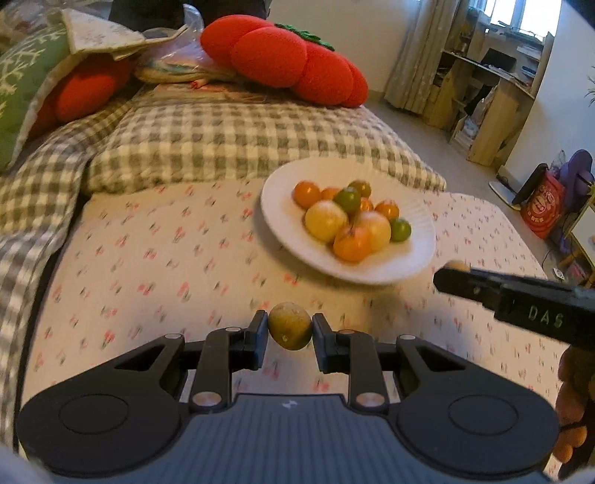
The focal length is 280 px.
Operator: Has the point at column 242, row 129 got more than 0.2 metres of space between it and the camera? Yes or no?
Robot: Yes
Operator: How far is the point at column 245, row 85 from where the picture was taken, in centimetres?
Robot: The camera is 48.1 centimetres from the point at column 245, row 85.
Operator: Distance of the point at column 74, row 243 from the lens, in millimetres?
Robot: Approximately 265 millimetres.
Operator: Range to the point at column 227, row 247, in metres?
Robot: The camera is 0.300 metres from the point at column 227, row 247.
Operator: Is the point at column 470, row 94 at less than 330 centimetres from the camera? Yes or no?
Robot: Yes
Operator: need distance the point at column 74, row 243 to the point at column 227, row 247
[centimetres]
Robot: Just about 19.8 centimetres.
